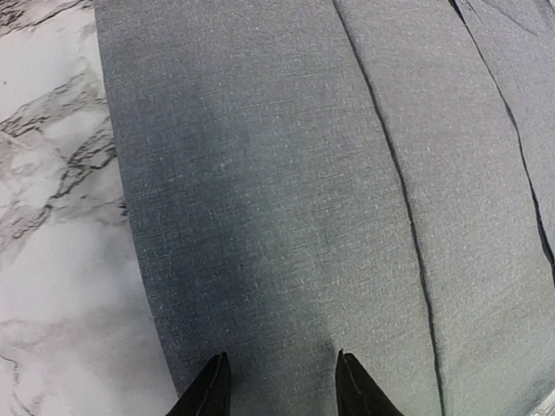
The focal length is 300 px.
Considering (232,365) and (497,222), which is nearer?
(232,365)

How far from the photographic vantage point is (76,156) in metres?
0.09

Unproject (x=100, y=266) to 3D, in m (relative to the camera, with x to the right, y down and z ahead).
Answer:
(-0.059, 0.019, 0.086)

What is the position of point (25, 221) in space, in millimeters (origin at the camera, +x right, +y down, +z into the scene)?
(-89, 4, 80)

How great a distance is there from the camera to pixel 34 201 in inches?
3.19

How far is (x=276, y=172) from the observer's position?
0.10m

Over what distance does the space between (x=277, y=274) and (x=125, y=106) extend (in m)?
0.08

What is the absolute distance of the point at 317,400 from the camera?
9.8 cm

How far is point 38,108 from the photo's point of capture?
0.266ft

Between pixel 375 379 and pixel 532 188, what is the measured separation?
0.466 feet

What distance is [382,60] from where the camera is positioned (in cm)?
11.3

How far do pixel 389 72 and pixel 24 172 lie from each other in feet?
0.49

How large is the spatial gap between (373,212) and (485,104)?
0.10 m

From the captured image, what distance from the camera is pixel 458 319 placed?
11.5 centimetres

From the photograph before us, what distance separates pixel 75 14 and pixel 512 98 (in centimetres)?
23.0

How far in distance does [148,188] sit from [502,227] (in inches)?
6.40

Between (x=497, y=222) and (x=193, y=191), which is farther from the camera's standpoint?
(x=497, y=222)

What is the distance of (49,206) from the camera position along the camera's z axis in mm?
82

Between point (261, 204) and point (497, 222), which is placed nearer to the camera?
point (261, 204)

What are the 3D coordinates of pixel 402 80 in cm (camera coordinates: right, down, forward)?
(5.4, -5.6, 11.5)

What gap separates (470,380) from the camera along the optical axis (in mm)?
117
